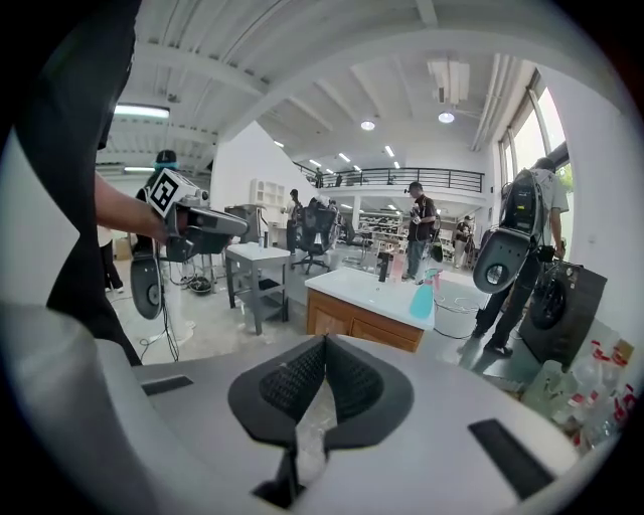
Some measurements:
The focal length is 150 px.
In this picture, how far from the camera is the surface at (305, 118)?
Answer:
16.9 ft
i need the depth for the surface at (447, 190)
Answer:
15.4 ft
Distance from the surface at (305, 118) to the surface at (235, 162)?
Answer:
14.9 ft
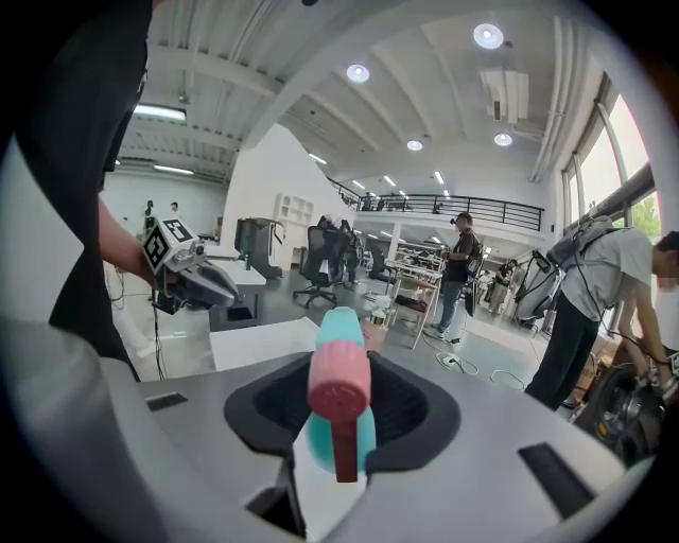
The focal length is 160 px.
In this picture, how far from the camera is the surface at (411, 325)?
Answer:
7.1 ft
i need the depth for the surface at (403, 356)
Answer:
4.6 ft
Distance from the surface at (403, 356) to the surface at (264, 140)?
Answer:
15.0 ft
